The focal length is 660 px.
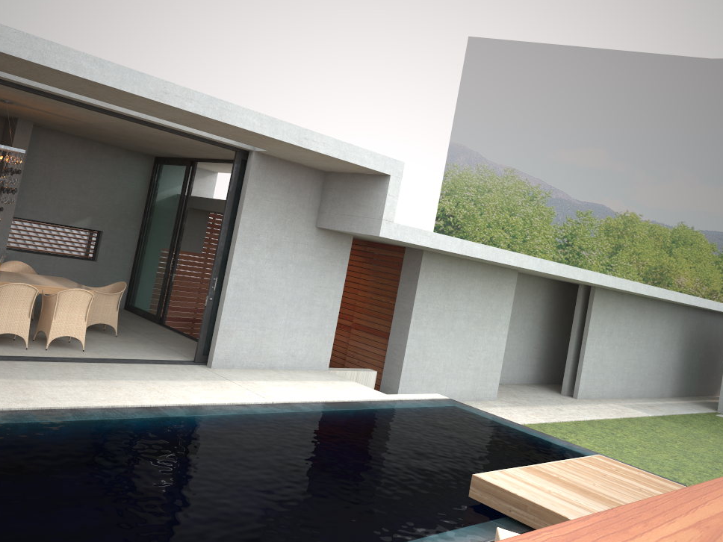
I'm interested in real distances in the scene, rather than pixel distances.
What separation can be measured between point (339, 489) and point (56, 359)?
452 centimetres

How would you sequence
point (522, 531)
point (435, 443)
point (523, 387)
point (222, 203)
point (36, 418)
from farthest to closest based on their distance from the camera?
point (523, 387), point (222, 203), point (435, 443), point (36, 418), point (522, 531)

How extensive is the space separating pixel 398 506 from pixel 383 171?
5.08 m

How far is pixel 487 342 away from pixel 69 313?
8.69m

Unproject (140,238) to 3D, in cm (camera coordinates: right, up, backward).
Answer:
(-458, 68, -1370)

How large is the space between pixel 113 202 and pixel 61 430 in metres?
8.08

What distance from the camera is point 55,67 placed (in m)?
6.30

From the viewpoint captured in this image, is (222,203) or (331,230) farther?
(222,203)

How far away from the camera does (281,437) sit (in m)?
7.14

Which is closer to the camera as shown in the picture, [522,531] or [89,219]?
[522,531]

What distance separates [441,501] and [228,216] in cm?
542

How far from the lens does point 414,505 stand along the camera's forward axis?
5889mm

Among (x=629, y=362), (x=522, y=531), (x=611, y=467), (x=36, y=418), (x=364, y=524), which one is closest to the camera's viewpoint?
(x=364, y=524)

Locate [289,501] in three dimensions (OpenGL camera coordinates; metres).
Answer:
(-0.58, -1.84, -5.46)

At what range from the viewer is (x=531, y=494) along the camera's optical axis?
236 inches

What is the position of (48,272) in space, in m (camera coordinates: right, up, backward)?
(-5.99, -0.03, -12.66)

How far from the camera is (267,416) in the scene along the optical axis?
7850 mm

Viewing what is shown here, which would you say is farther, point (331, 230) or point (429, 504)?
point (331, 230)

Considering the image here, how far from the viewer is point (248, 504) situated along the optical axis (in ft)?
17.2

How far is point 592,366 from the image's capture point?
58.9 ft

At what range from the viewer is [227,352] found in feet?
32.7

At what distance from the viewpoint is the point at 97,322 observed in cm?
1045

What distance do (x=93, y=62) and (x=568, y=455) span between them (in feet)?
24.0
